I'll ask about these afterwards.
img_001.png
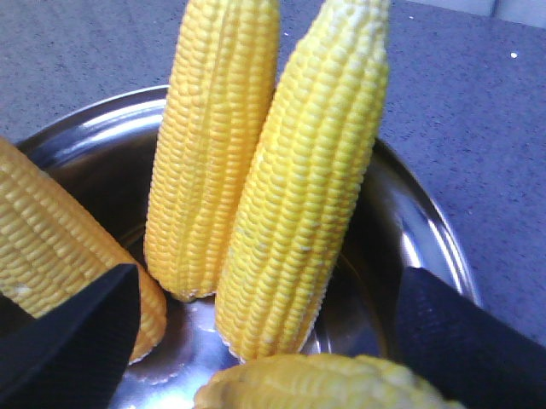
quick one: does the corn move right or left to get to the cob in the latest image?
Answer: Right.
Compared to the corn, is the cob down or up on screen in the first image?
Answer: Up.
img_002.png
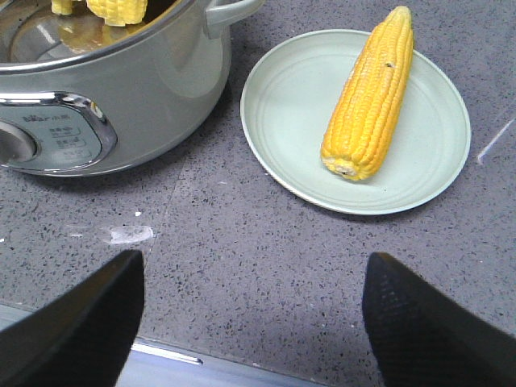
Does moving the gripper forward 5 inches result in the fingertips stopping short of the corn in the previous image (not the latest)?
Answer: No.
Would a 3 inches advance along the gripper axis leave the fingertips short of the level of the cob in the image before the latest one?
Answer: No.
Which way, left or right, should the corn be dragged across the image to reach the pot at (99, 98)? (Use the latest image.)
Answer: Left.
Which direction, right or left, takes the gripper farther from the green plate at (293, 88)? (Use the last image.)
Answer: Left.
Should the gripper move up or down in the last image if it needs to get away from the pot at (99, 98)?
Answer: Down.
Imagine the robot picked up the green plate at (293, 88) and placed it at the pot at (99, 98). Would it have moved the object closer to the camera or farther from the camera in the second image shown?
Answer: Closer.
